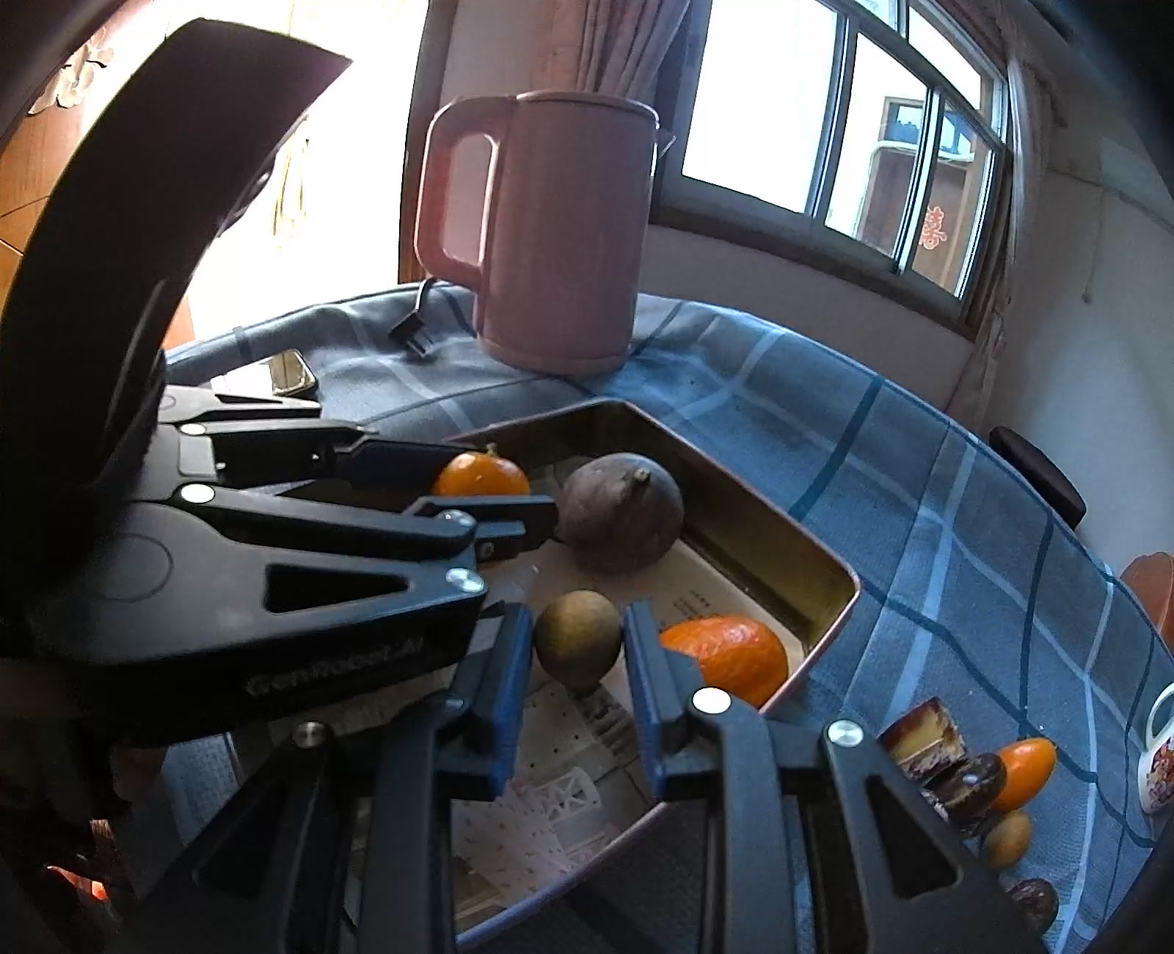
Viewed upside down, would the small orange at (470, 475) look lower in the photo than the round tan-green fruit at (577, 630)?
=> yes
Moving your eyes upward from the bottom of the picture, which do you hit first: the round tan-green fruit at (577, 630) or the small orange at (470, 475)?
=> the round tan-green fruit
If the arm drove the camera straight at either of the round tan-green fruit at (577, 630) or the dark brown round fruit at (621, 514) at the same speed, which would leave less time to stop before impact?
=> the round tan-green fruit
